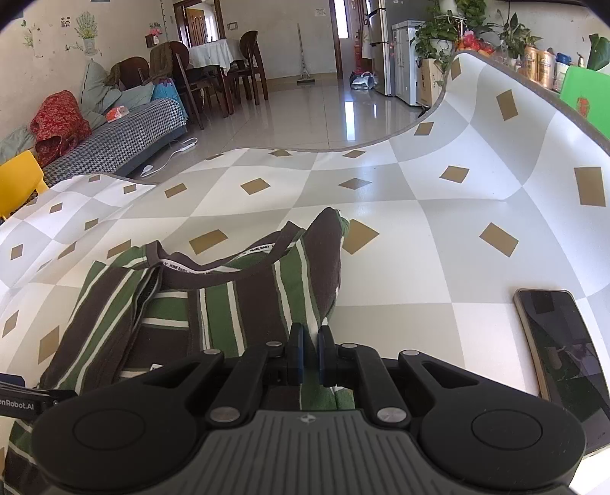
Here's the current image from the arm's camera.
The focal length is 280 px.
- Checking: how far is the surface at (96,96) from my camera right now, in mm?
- 1406 millimeters
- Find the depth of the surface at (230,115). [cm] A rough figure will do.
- 234 centimeters
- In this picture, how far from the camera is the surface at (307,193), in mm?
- 452 millimeters
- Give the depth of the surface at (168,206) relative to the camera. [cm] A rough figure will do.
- 47 centimeters
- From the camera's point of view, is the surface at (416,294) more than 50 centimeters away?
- no
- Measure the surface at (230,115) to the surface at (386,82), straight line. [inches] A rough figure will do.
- 60 inches
